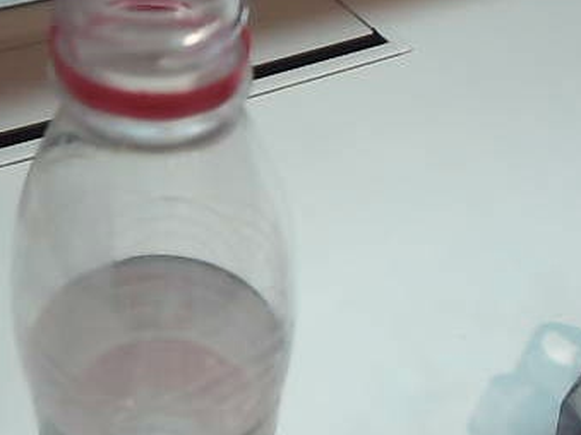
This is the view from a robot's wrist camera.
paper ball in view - False
